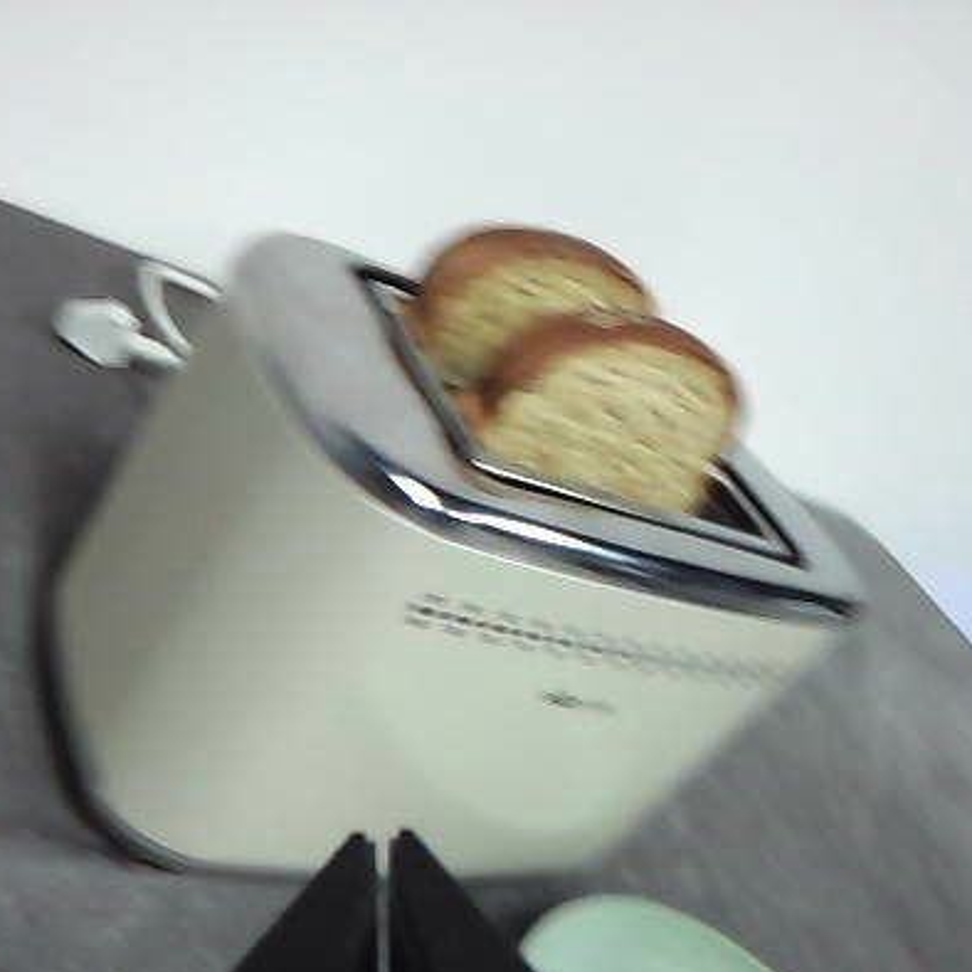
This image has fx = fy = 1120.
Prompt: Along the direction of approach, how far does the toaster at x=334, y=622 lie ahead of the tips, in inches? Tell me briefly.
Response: About 7.2 inches.

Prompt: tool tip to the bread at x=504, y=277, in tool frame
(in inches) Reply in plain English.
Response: About 1.5 inches to the right, 1.5 inches up and 11.0 inches forward.

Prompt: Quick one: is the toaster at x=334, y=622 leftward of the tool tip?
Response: yep

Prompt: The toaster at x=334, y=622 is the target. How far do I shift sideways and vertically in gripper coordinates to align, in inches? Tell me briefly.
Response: Shift 0.6 inches to the left and 1.8 inches down.

